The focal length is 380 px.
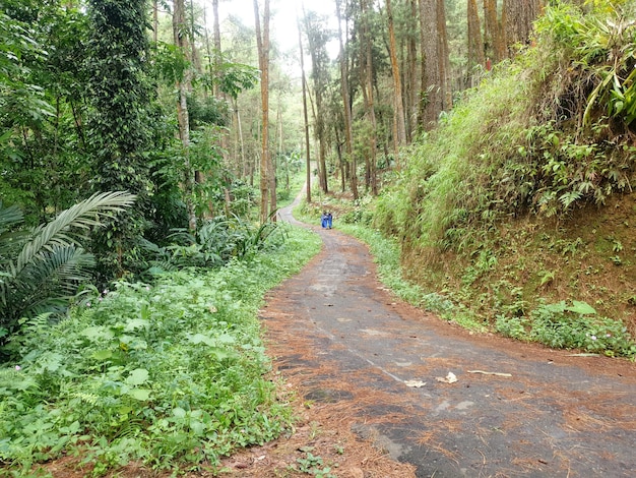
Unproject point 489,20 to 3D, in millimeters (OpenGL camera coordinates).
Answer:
(6593, 8393, -14664)

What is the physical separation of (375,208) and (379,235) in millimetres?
3384

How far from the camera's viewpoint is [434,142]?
1021 cm

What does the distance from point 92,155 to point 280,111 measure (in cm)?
4280

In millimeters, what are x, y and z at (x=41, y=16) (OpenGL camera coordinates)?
(-6027, 4833, -8289)

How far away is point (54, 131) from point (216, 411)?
29.9ft

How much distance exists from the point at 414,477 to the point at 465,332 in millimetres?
3557

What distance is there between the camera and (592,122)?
5.39 metres

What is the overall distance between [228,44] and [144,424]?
35592mm

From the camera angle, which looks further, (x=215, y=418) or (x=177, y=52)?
(x=177, y=52)

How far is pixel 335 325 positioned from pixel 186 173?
584 cm

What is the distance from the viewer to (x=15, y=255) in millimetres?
5441

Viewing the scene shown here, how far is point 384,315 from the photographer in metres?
6.31

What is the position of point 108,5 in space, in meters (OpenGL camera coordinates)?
(-3.93, 4.37, -7.13)

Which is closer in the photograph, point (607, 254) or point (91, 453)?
point (91, 453)

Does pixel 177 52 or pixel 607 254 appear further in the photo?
pixel 177 52

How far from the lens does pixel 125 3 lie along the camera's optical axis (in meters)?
7.32

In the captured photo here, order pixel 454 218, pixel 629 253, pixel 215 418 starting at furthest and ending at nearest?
pixel 454 218 > pixel 629 253 > pixel 215 418

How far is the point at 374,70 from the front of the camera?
26.2m

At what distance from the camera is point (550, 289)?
5.26 m

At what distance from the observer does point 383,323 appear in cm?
575

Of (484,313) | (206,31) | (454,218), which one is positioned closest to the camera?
(484,313)

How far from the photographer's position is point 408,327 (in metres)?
5.59
